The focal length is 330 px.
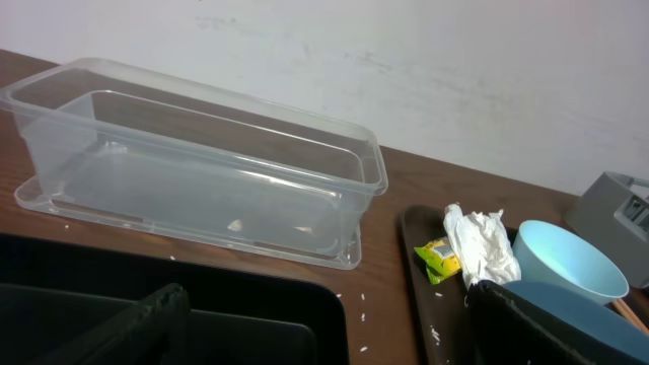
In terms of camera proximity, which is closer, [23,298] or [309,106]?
[23,298]

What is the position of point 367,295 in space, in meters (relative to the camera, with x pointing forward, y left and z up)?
(0.313, -0.039, -0.107)

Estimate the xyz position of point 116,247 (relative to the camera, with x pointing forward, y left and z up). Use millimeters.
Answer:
(282, 182, -56)

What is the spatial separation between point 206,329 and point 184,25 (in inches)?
18.81

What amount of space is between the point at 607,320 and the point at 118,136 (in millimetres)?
454

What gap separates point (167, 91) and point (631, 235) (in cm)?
64.2

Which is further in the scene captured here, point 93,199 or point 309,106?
point 309,106

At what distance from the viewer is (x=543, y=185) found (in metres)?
0.680

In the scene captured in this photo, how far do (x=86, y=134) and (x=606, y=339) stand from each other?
482 millimetres

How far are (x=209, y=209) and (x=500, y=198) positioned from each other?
1.637 ft

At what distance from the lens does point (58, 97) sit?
29.9cm

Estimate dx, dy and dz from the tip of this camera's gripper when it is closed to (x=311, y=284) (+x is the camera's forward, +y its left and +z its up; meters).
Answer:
(0.152, 0.010, -0.042)

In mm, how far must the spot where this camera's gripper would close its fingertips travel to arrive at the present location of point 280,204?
203

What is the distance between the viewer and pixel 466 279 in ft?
1.103

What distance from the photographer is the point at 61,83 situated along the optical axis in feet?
0.990

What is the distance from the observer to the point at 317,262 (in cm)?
32.6

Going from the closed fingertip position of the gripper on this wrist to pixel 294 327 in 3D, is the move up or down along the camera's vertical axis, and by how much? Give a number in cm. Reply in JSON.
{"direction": "down", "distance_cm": 8.1}

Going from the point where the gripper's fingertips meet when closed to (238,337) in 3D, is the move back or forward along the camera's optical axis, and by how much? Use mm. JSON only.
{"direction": "forward", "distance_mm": 148}

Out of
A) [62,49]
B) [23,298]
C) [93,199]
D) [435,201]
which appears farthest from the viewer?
[62,49]

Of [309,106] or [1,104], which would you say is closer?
[1,104]

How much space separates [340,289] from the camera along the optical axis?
1.017 feet

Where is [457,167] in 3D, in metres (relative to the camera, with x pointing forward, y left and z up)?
(0.642, -0.256, 0.030)

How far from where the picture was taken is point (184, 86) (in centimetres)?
36.2

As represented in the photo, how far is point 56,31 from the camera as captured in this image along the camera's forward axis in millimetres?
528

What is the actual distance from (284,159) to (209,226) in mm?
130

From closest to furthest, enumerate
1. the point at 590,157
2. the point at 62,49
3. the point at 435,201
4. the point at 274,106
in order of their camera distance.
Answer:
the point at 274,106
the point at 435,201
the point at 62,49
the point at 590,157

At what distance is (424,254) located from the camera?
34.6 cm
